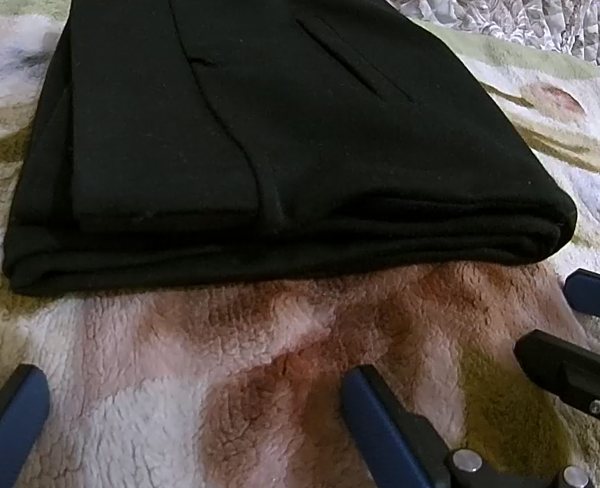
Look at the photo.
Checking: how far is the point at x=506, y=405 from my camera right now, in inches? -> 5 inches
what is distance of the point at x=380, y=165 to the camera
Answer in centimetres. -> 13 centimetres
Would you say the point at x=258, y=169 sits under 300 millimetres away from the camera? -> Yes
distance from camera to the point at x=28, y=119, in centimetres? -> 15 centimetres
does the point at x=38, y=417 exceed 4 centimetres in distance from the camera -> Yes
